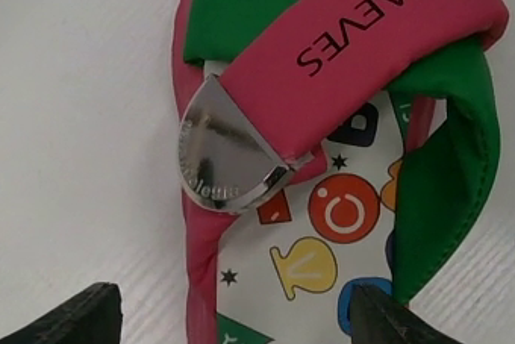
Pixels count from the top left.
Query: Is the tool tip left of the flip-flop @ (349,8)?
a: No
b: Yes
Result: b
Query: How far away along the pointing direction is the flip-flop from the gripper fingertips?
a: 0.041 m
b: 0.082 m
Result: b
